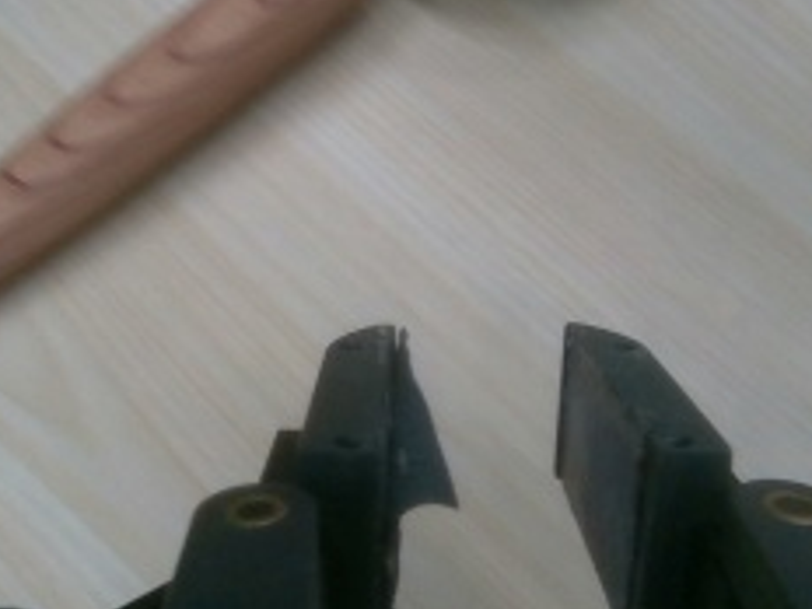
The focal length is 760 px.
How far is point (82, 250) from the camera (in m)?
0.165
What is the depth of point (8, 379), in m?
0.161
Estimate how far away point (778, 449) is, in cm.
14.5
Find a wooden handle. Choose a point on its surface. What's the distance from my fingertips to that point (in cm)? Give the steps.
Where the fingertips would meet: at (467, 393), depth ≈ 11.2 cm
Wooden handle: at (124, 131), depth ≈ 14.9 cm
Ahead = object depth - fingertip depth = 14.9 - 11.2 = 3.7 cm
Right of the fingertips ≈ -6.4 cm
Down from the fingertips ≈ -4.9 cm
Distance = sqrt(ahead^2 + right^2 + down^2) = sqrt(3.7^2 + (-6.4)^2 + (-4.9)^2) = 8.9 cm
